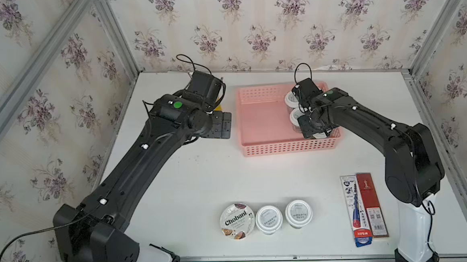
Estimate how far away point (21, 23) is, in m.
0.697
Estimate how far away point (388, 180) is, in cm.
56.4
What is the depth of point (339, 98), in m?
0.690
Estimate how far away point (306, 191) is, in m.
0.908
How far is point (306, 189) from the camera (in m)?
0.909
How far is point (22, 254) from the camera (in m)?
0.689
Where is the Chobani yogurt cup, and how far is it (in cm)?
(237, 221), 79.7 cm
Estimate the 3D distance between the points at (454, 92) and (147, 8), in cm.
112.8
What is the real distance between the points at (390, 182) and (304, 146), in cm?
41.1
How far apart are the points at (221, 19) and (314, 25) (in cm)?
34.8
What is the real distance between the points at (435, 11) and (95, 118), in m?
1.247
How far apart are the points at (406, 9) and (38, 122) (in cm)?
120.4
